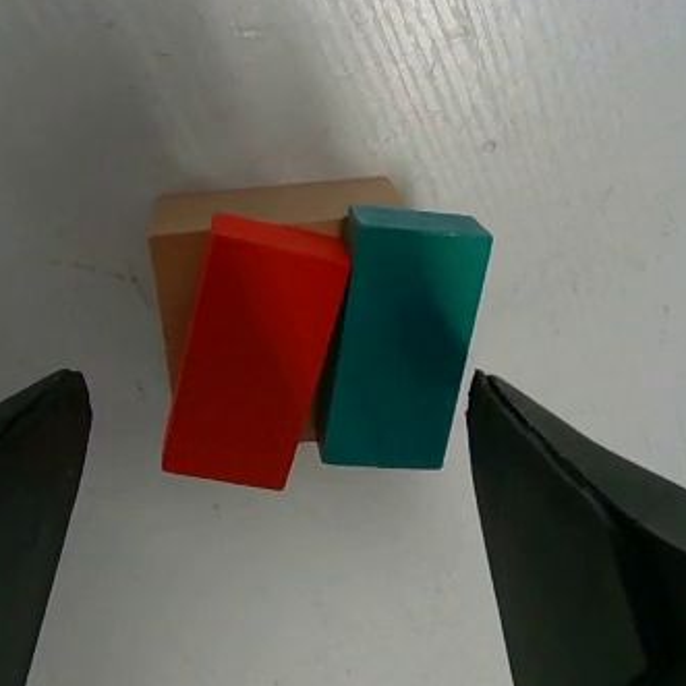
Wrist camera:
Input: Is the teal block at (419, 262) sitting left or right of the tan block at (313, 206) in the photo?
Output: Right.
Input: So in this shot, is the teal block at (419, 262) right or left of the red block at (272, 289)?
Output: Right.
